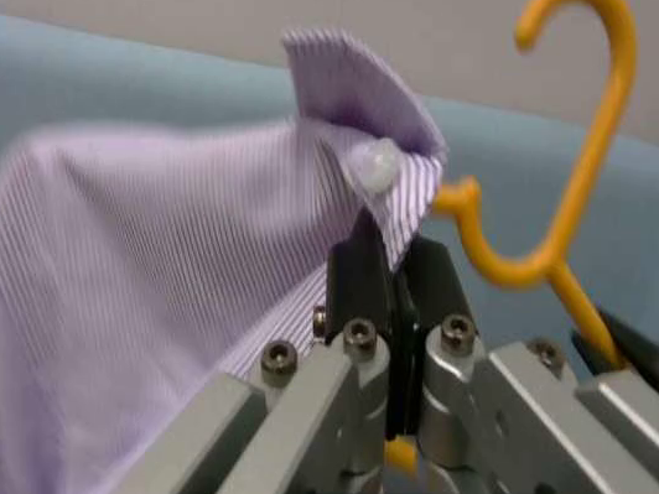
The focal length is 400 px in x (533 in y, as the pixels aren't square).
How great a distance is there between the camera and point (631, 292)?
0.558m

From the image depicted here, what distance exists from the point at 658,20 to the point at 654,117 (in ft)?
0.355

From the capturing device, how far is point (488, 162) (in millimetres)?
517

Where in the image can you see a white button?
(375,162)

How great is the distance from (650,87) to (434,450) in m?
0.711

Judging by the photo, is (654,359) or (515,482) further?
(654,359)

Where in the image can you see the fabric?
(133, 296)

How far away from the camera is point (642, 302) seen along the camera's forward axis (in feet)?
1.847

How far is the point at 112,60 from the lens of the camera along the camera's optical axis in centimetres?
55.0

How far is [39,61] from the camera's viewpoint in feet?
1.799

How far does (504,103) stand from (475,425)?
621 mm

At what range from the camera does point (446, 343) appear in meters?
0.092

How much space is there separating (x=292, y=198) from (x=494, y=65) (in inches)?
22.06

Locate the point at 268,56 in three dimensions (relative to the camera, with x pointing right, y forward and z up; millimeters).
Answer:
(-97, 633, 225)

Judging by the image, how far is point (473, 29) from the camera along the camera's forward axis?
1.950 ft

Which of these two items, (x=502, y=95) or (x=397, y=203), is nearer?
(x=397, y=203)

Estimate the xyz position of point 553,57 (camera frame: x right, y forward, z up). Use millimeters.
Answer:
(335, 587, 213)

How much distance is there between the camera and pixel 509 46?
0.596 meters

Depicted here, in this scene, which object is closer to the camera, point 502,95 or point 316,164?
point 316,164
